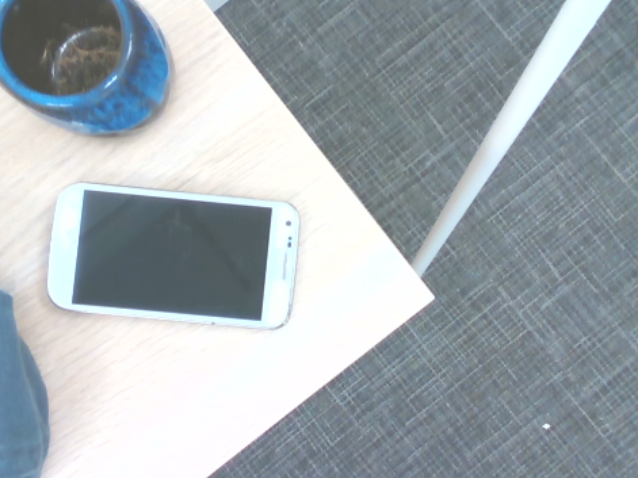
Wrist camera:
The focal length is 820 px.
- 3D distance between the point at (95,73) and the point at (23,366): 5.8 inches
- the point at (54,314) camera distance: 17.3 inches
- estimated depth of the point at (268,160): 17.3 inches
